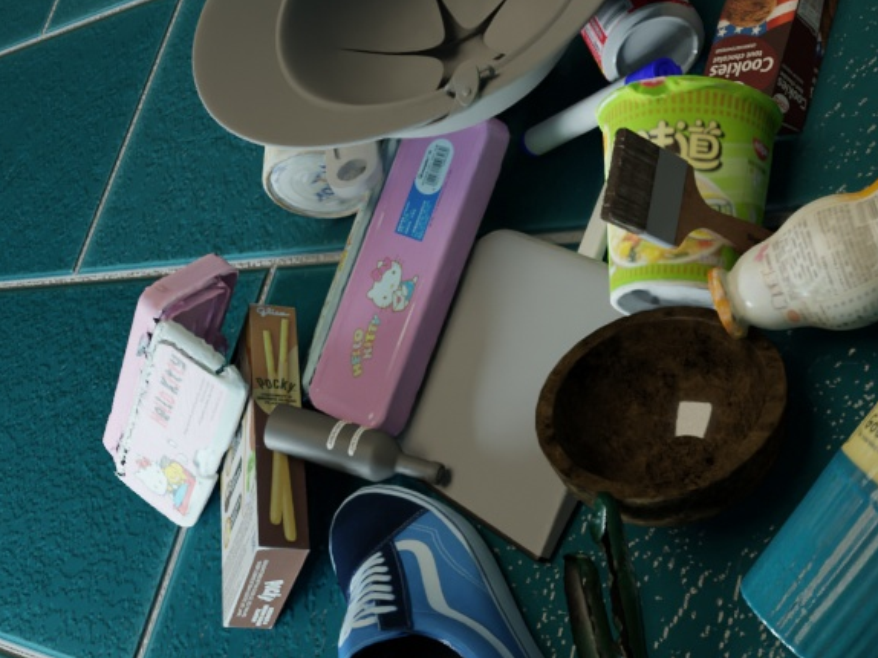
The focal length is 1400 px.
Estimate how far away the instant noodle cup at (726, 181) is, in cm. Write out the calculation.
Opposite edges: (689, 74), (689, 305)
Actual size ≈ 12.1 cm
Size in the image = 305 - 74 = 231 px
Distance from the camera = focal length × actual size / size in the image = 1400 × 12.1 / 231 = 73.3 cm
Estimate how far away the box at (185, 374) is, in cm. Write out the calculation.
Opposite edges: (217, 255), (152, 507)
Actual size ≈ 18.0 cm
Size in the image = √((217 - 152)² + (507 - 255)²) = 260 px
Distance from the camera = focal length × actual size / size in the image = 1400 × 18.0 / 260 = 96.9 cm
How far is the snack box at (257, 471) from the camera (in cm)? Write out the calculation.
Opposite edges: (265, 304), (265, 629)
Actual size ≈ 21.3 cm
Size in the image = 629 - 304 = 325 px
Distance from the camera = focal length × actual size / size in the image = 1400 × 21.3 / 325 = 91.8 cm
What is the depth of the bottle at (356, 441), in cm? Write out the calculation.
Opposite edges: (266, 422), (450, 479)
Actual size ≈ 11.6 cm
Size in the image = √((450 - 266)² + (479 - 422)²) = 193 px
Distance from the camera = focal length × actual size / size in the image = 1400 × 11.6 / 193 = 84.1 cm
